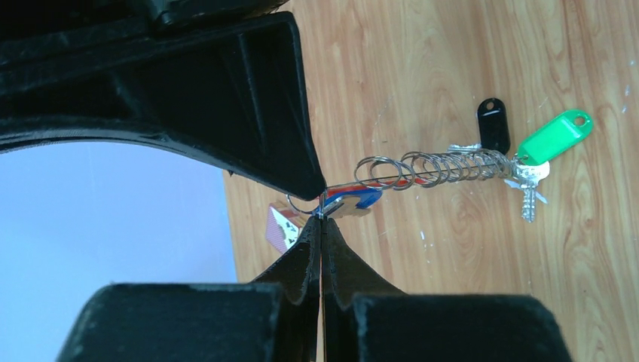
Measured across, the green tag comes to 0.021 m.
The vector from the green tag seen at <567, 130> to the silver key seen at <529, 173> has a length of 0.039 m.
